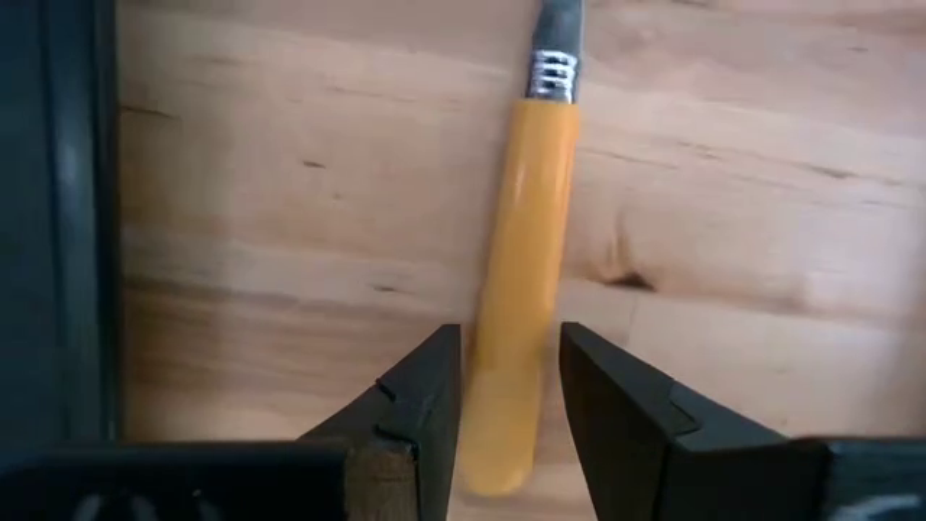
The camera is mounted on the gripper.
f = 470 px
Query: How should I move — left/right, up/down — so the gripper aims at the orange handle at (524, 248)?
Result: Right by 0.1 in, up by 0.8 in
